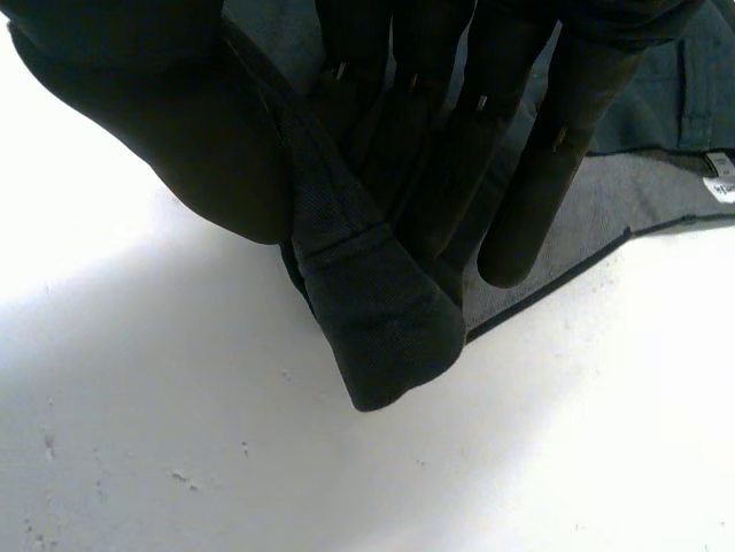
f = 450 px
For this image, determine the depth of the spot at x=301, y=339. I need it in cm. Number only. 13.7
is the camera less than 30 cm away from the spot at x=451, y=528 yes
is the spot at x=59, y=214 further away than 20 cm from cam no
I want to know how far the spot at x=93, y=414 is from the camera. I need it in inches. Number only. 4.6
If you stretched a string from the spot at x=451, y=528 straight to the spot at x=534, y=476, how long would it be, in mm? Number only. 36
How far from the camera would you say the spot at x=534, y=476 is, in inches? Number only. 6.0
